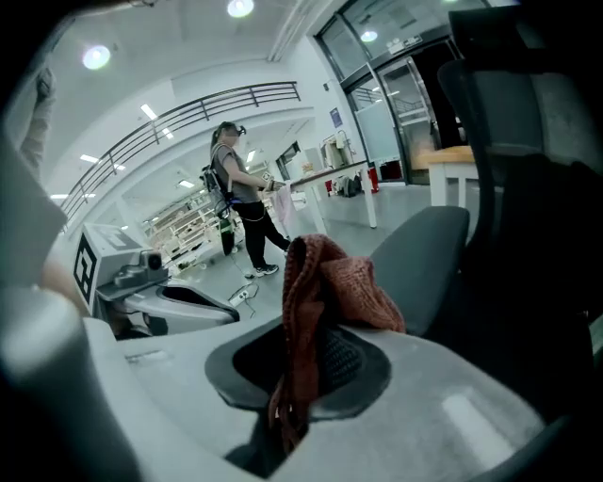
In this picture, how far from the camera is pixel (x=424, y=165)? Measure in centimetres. The camera is 199.9 cm from pixel (x=424, y=165).
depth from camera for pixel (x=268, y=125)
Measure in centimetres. Looks like 284.9 cm.
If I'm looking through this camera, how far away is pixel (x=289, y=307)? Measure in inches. About 3.1 in.
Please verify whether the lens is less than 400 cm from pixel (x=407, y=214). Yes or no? Yes
